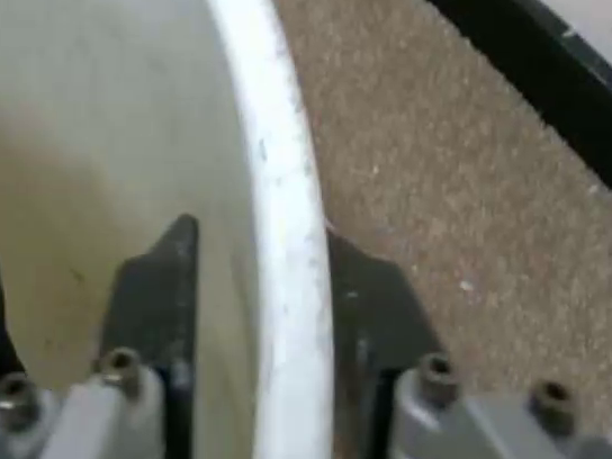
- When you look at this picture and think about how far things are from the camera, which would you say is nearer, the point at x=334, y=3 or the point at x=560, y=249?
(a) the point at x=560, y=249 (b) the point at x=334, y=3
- (a) the point at x=560, y=249
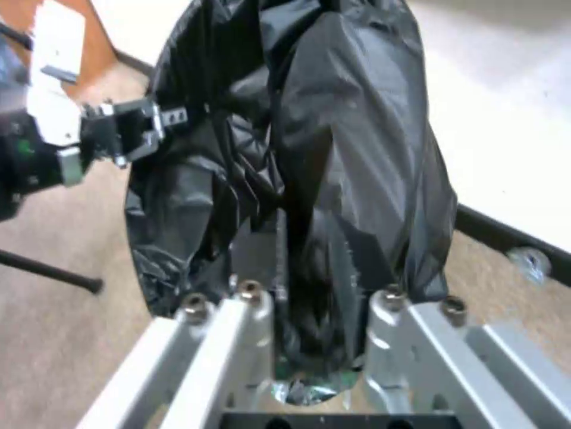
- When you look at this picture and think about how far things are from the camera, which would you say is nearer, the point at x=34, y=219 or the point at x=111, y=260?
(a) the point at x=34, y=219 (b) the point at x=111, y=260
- (b) the point at x=111, y=260
